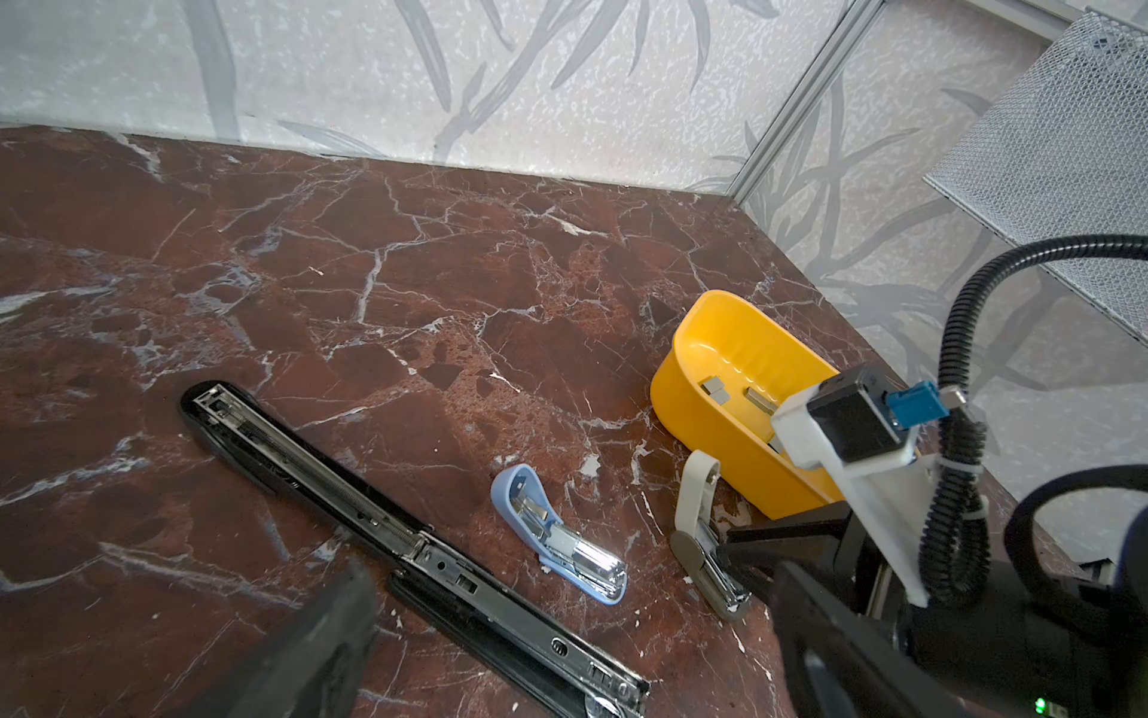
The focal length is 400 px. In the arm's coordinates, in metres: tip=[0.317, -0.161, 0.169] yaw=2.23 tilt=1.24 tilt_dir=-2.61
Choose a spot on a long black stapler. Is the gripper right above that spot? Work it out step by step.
Long black stapler: at (347, 490)
Going straight down, the gripper lands at: (455, 685)
Error right in the image ≈ -0.076 m
Error up in the image ≈ 0.073 m
Image right, in the arm's axes = (cos(yaw), sin(yaw)) = (cos(2.23), sin(2.23)) = (-0.612, 0.790)
Image up, in the arm's axes = (-sin(yaw), cos(yaw)) = (-0.790, -0.612)
Move = error right × image right + error up × image up = -0.076 × (-0.612, 0.790) + 0.073 × (-0.790, -0.612) = (-0.011, -0.105) m
New position = tip + move = (0.317, -0.161) + (-0.011, -0.105) = (0.306, -0.266) m
Distance to move = √((-0.011)² + (-0.105)²) = 0.106 m
Lined up (within 0.02 m)? 0.106 ≥ 0.02, so no
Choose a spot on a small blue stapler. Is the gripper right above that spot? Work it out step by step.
Small blue stapler: at (555, 550)
Going straight down, the gripper lands at: (455, 685)
Error right in the image ≈ 0.046 m
Error up in the image ≈ 0.061 m
Image right, in the arm's axes = (cos(yaw), sin(yaw)) = (cos(2.23), sin(2.23)) = (-0.612, 0.790)
Image up, in the arm's axes = (-sin(yaw), cos(yaw)) = (-0.790, -0.612)
Move = error right × image right + error up × image up = 0.046 × (-0.612, 0.790) + 0.061 × (-0.790, -0.612) = (-0.076, -0.001) m
New position = tip + move = (0.317, -0.161) + (-0.076, -0.001) = (0.241, -0.162) m
Distance to move = √((-0.076)² + (-0.001)²) = 0.076 m
Lined up (within 0.02 m)? 0.076 ≥ 0.02, so no
